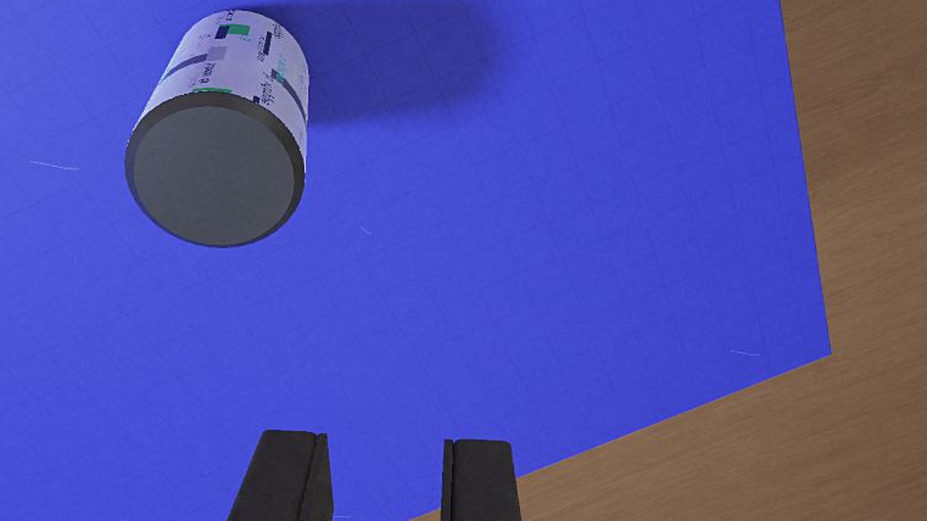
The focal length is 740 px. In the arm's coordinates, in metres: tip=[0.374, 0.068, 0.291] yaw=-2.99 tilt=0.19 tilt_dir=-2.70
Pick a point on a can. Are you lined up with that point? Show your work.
Can: at (224, 134)
Spot straight below the gripper: (341, 13)
Error right in the picture ≈ -0.046 m
Error up in the picture ≈ -0.011 m
Picture right, in the arm's axes = (cos(yaw), sin(yaw)) = (cos(-2.99), sin(-2.99)) = (-0.989, -0.151)
Picture up, in the arm's axes = (-sin(yaw), cos(yaw)) = (0.151, -0.989)
Move = error right × picture right + error up × picture up = -0.046 × (-0.989, -0.151) + (-0.011) × (0.151, -0.989) = (0.044, 0.018) m
Target = tip + move = (0.374, 0.068) + (0.044, 0.018) = (0.418, 0.086) m
Length of the move = √(0.044² + 0.018²) = 0.048 m
Lined up (within 0.02 m)? 0.048 ≥ 0.02, so no
